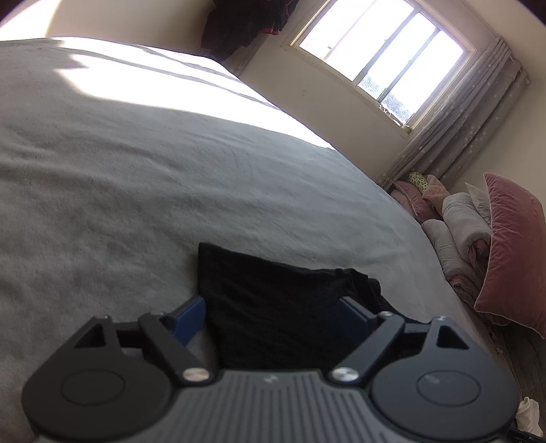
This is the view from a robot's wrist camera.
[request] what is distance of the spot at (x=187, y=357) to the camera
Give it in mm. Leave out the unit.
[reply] 68
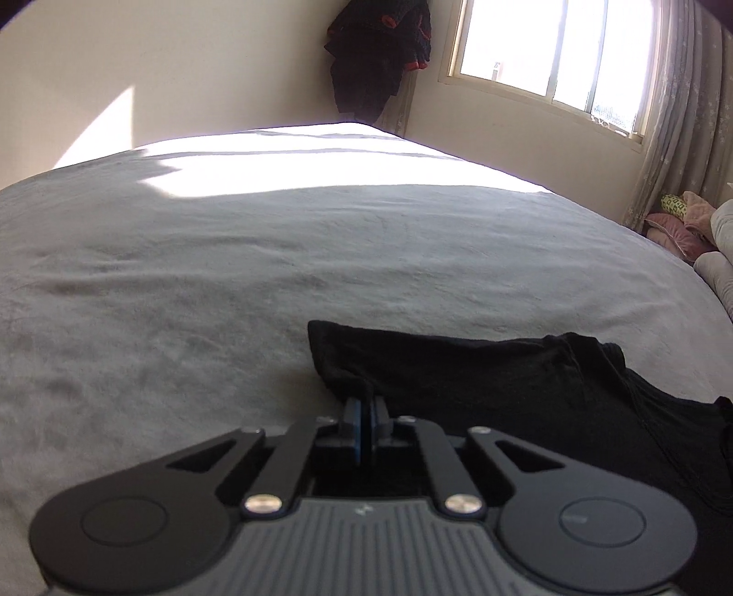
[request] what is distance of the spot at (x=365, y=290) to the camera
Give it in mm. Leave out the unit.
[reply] 250
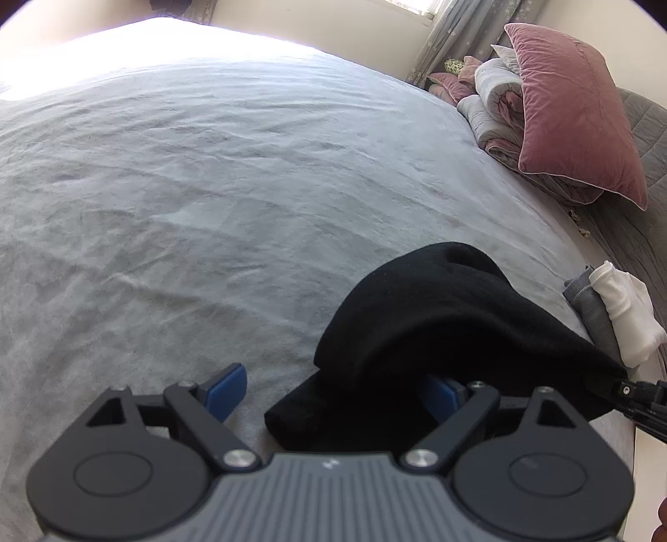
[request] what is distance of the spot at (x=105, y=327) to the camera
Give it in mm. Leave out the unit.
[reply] 145
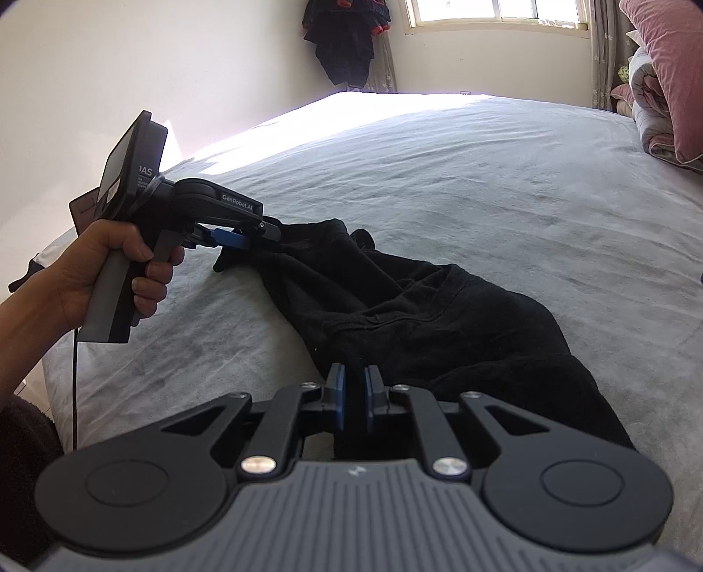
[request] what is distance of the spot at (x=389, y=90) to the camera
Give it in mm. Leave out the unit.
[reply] 2325
